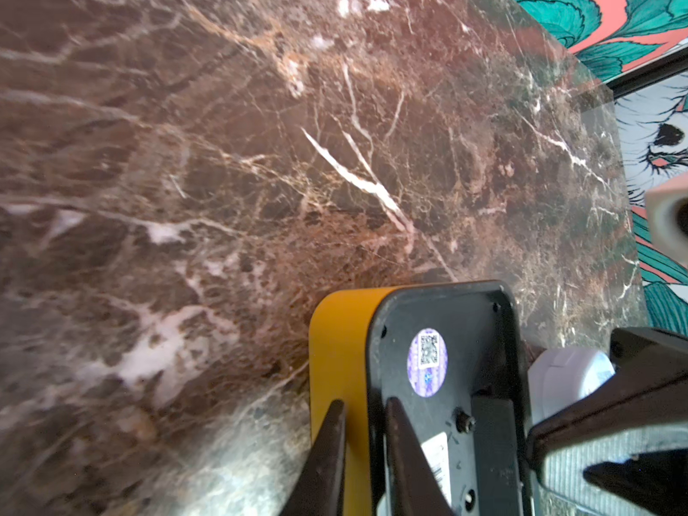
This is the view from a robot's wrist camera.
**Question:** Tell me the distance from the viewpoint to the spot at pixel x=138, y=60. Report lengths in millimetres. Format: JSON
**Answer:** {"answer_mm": 95}

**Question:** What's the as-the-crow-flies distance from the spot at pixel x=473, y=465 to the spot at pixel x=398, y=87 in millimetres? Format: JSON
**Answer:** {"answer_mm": 181}

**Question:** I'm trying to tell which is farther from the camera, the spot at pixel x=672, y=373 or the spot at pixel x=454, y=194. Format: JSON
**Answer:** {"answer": "spot at pixel x=454, y=194"}

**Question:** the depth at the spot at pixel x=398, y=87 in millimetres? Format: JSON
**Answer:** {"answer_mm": 159}

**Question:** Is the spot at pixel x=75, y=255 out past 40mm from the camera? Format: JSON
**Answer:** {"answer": true}

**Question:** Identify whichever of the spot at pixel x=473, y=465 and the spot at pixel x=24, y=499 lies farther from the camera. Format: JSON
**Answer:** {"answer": "spot at pixel x=473, y=465"}

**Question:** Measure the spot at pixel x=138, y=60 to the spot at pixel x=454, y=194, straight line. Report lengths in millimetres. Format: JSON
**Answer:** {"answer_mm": 162}

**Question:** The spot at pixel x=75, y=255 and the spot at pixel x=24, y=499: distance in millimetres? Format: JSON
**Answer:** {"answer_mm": 56}

